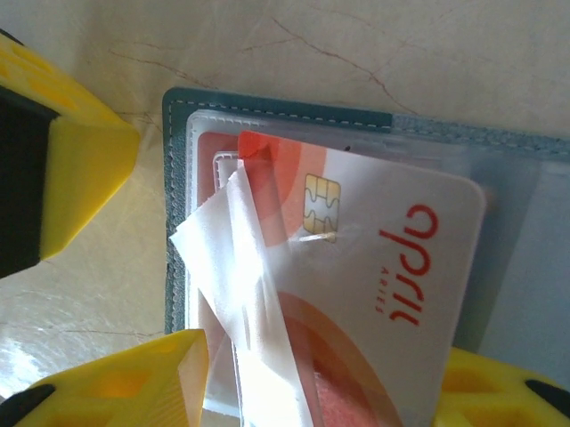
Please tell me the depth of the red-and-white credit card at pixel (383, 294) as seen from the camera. 5.7 centimeters
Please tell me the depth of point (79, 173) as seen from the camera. 7.7 centimeters
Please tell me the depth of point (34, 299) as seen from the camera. 14.5 centimeters
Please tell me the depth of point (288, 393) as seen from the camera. 7.6 centimeters
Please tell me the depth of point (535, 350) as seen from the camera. 8.6 centimeters
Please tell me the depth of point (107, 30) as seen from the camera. 9.9 centimeters
